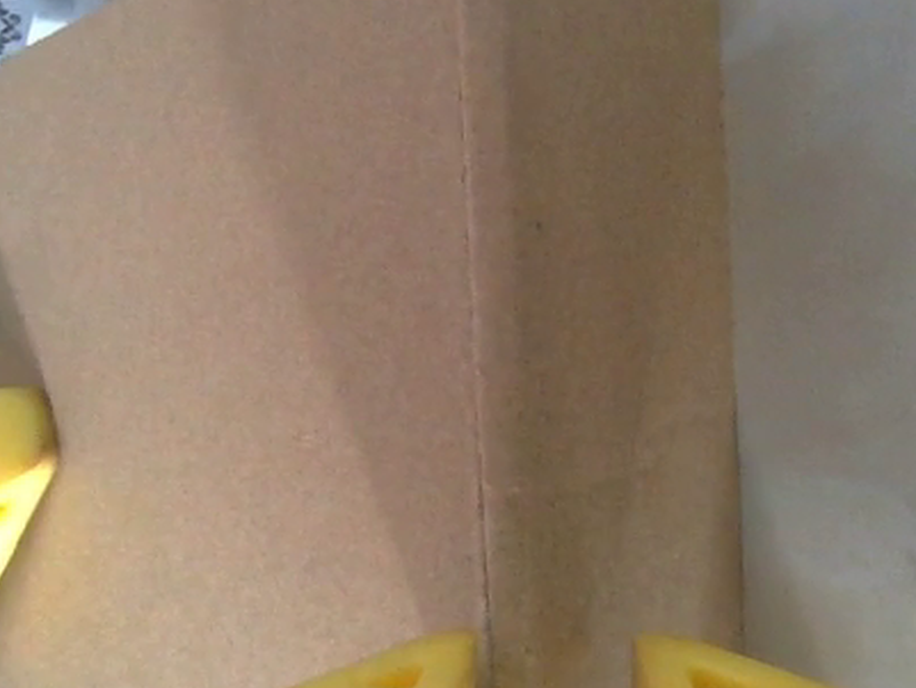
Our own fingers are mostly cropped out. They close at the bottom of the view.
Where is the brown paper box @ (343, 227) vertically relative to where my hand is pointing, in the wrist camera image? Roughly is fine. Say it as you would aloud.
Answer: up: four centimetres
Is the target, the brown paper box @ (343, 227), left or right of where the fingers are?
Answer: left
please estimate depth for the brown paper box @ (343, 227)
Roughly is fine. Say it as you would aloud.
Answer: eleven centimetres
